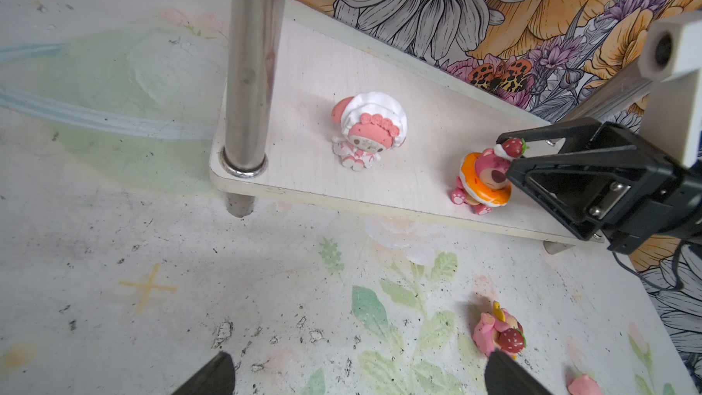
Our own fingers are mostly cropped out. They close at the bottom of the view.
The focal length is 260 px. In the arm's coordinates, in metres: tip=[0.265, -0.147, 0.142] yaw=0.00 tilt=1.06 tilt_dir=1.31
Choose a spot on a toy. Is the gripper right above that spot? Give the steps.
Toy: pixel (370, 116)
Where the gripper would land: (286, 380)
Offset right in the picture: about 0.013 m
Offset up in the picture: about 0.144 m
Picture right, in the arm's axes = (cos(yaw), sin(yaw)) = (cos(0.00), sin(0.00)) = (1.000, 0.000)
Picture up, in the arm's axes = (-sin(yaw), cos(yaw)) = (0.000, 1.000)
Move = offset right * picture right + offset up * picture up = 0.013 * (1.000, 0.000) + 0.144 * (0.000, 1.000) = (0.013, 0.144) m
Goal = tip + move = (0.265, -0.147) + (0.013, 0.144) = (0.278, -0.003) m
Length of the move = sqrt(0.013^2 + 0.144^2) = 0.145 m
Lined up (within 0.02 m)? 0.145 >= 0.02, so no
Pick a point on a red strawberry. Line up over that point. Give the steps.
Red strawberry: pixel (512, 342)
Where the gripper would land: (286, 380)
Offset right in the picture: about 0.201 m
Offset up in the picture: about 0.027 m
Picture right, in the arm's axes = (cos(yaw), sin(yaw)) = (cos(0.00), sin(0.00)) = (1.000, 0.000)
Picture up, in the arm's axes = (-sin(yaw), cos(yaw)) = (0.000, 1.000)
Move = offset right * picture right + offset up * picture up = 0.201 * (1.000, 0.000) + 0.027 * (0.000, 1.000) = (0.201, 0.027) m
Goal = tip + move = (0.265, -0.147) + (0.201, 0.027) = (0.466, -0.120) m
Length of the move = sqrt(0.201^2 + 0.027^2) = 0.203 m
Lined up already (within 0.02 m)? 0.203 >= 0.02, so no
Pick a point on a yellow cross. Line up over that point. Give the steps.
Yellow cross: pixel (145, 287)
Where the gripper would land: (286, 380)
Offset right in the picture: about -0.104 m
Offset up in the picture: about 0.053 m
Picture right, in the arm's axes = (cos(yaw), sin(yaw)) = (cos(0.00), sin(0.00)) = (1.000, 0.000)
Picture up, in the arm's axes = (-sin(yaw), cos(yaw)) = (0.000, 1.000)
Move = offset right * picture right + offset up * picture up = -0.104 * (1.000, 0.000) + 0.053 * (0.000, 1.000) = (-0.104, 0.053) m
Goal = tip + move = (0.265, -0.147) + (-0.104, 0.053) = (0.161, -0.094) m
Length of the move = sqrt((-0.104)^2 + 0.053^2) = 0.117 m
Lined up already (within 0.02 m)? 0.117 >= 0.02, so no
